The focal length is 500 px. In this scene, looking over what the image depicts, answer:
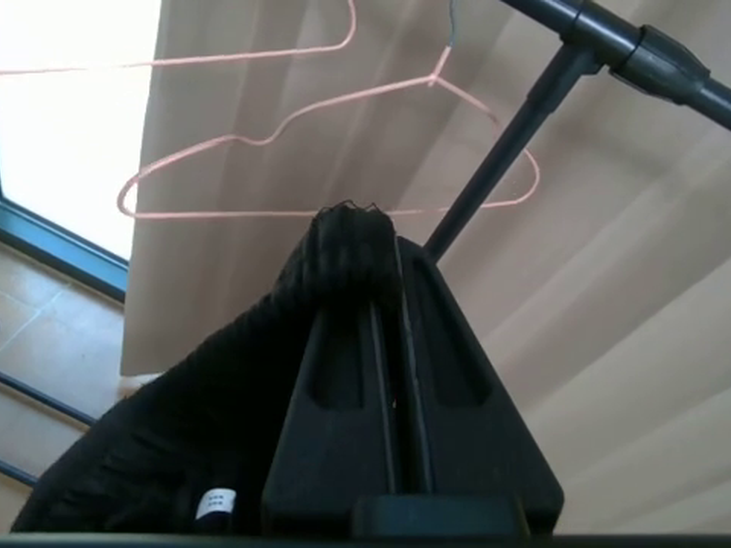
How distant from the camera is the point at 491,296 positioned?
72.0 centimetres

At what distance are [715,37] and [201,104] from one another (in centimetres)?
58.4

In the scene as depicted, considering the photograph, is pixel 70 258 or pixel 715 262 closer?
pixel 715 262

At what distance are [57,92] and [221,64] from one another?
71.9 centimetres

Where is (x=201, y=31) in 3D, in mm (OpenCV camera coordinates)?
(-205, -305, 608)

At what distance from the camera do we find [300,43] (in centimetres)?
57.0

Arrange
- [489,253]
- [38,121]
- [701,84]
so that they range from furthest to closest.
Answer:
[38,121] → [489,253] → [701,84]

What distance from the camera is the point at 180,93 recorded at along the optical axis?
0.677m

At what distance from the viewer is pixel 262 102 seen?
642 mm

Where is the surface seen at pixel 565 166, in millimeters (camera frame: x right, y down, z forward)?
(222, -120, 559)

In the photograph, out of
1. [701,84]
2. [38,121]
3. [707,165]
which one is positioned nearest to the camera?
[701,84]

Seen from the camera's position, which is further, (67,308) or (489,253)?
(67,308)

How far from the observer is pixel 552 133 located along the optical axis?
0.545 m

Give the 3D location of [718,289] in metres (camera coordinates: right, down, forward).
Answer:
(0.419, 0.019, 0.602)

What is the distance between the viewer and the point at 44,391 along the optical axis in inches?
43.66

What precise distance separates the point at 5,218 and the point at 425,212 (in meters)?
1.263

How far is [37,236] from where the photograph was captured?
132.6cm

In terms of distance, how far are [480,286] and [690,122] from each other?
12.58 inches

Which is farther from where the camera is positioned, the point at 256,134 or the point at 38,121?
the point at 38,121

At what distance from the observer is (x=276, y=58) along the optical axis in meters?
0.594

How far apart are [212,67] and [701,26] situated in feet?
1.757

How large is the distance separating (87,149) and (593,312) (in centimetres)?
117.4

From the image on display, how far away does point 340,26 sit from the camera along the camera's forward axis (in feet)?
1.790
